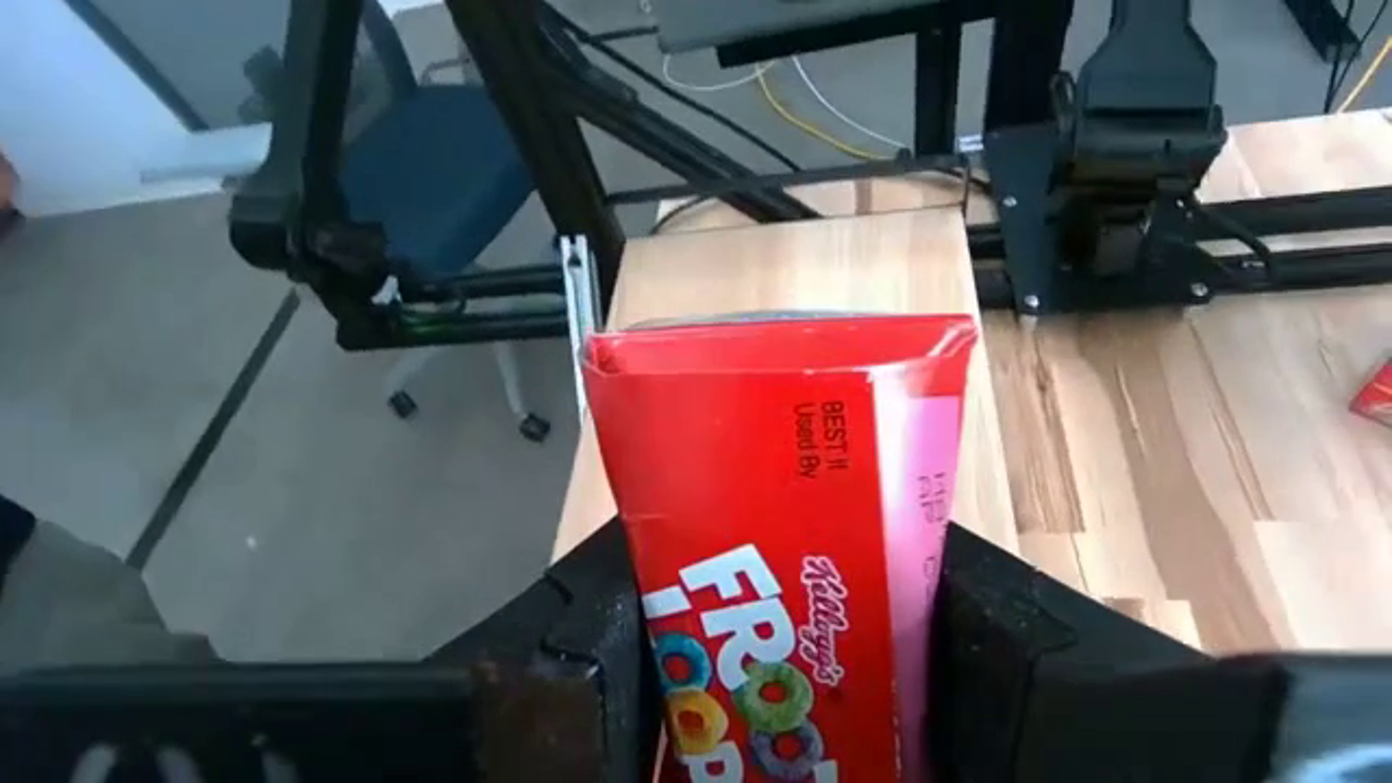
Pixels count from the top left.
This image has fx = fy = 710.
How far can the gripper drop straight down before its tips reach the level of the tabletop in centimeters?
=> About 32.5cm.
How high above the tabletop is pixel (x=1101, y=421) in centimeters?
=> About 0.0cm.
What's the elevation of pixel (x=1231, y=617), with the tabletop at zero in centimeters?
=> About 0.0cm.
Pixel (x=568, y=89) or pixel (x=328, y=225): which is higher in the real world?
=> Pixel (x=568, y=89).
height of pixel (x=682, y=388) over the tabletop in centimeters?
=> About 37.0cm.
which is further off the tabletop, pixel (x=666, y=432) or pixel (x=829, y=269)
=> Pixel (x=666, y=432).
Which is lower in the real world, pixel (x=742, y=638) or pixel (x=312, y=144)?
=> Pixel (x=312, y=144).
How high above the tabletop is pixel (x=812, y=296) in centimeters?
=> About 14.3cm.
